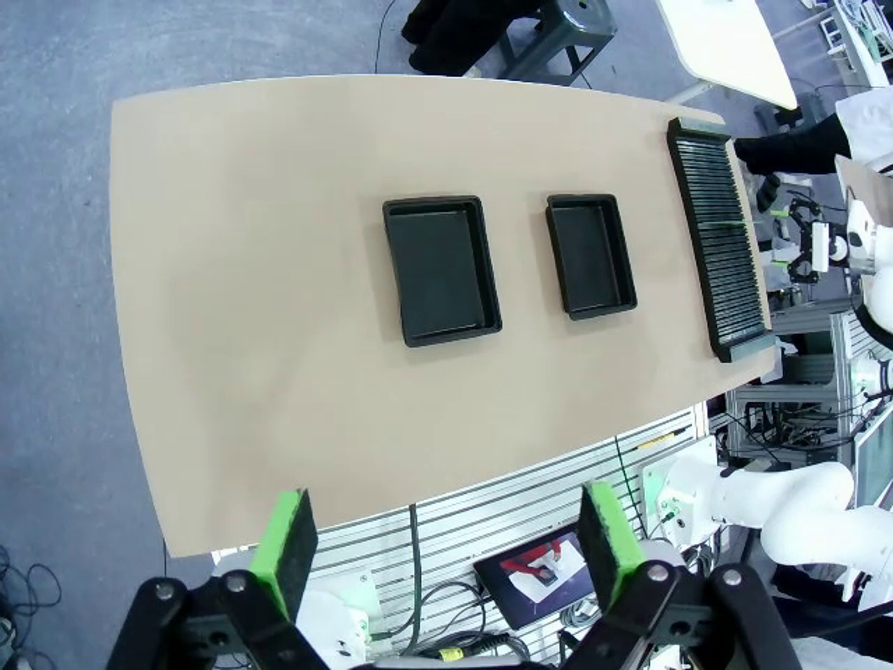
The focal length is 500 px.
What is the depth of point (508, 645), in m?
0.834
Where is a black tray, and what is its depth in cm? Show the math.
Location: (436, 233)
Edge pixels: (430, 199), (454, 339)
Apparent size = √((454 - 430)² + (339 - 199)²) = 142 px
Actual size ≈ 18.8 cm
Depth = focal length · actual size / apparent size = 500 · 18.8 / 142 = 66.2 cm
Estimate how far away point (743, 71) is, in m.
1.031
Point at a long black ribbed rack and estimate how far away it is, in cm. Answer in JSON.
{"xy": [717, 226], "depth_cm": 88.0}
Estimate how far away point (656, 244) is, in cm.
83.5
